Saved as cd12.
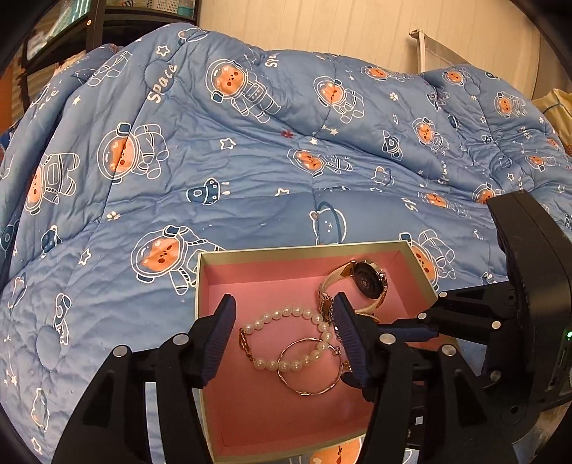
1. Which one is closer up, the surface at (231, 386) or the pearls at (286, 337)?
That would be the surface at (231, 386).
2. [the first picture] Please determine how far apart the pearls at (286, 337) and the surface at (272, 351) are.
About 0.6 inches.
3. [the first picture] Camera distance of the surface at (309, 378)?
It's roughly 5.8 inches from the lens.
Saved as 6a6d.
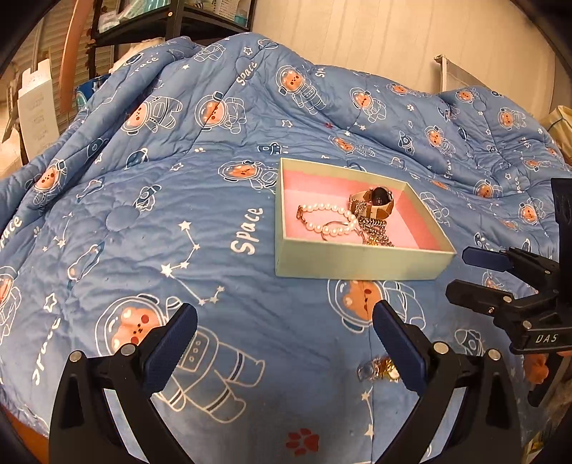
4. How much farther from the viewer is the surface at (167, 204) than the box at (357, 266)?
1.8 inches more distance.
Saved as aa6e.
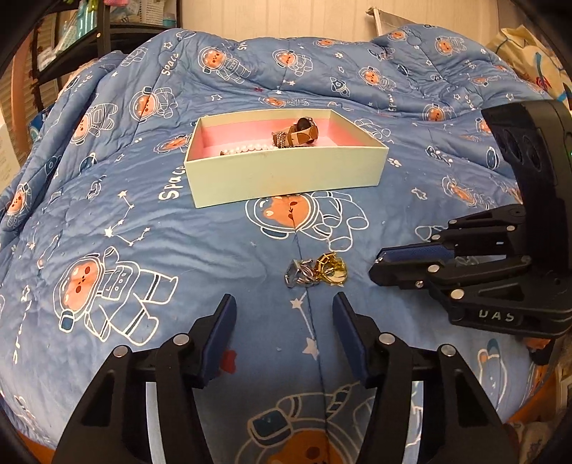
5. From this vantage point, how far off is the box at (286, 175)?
The depth is 7.5 inches.
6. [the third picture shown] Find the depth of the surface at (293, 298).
Depth: 5.1 inches.
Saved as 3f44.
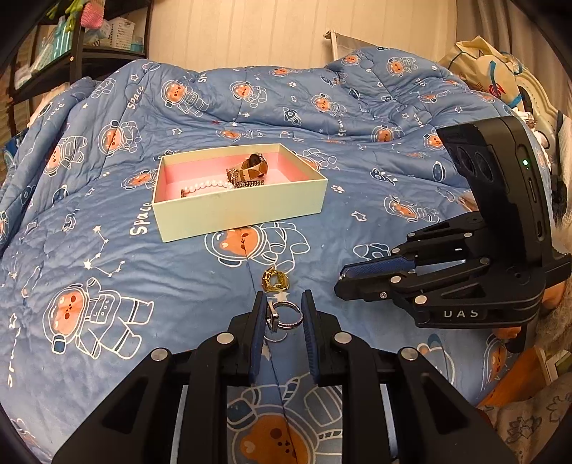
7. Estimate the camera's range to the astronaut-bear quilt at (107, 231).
The depth is 8.0 inches.
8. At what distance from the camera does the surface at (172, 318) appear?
It's about 5.6 inches away.
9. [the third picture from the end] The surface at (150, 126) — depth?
11.2 inches from the camera.
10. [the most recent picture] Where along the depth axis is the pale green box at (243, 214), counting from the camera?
9.1 inches from the camera.
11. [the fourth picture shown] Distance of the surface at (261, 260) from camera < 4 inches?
No
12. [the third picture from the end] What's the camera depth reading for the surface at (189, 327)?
I'd say 3.9 inches.
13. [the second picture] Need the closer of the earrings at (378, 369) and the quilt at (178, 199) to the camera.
It's the earrings.
